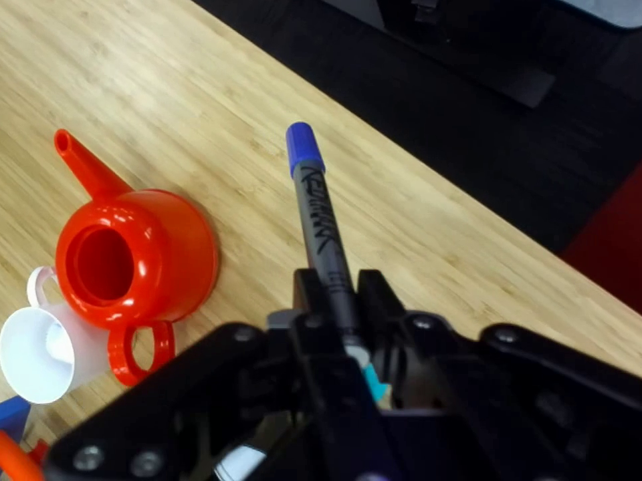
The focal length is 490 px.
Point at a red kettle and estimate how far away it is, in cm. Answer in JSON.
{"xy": [183, 257], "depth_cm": 34.0}
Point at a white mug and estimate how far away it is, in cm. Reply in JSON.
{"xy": [37, 353], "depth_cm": 39.8}
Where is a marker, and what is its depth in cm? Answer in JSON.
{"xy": [321, 207], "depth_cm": 19.1}
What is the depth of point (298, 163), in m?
0.216
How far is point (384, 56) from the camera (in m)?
1.069
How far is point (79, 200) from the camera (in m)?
0.442
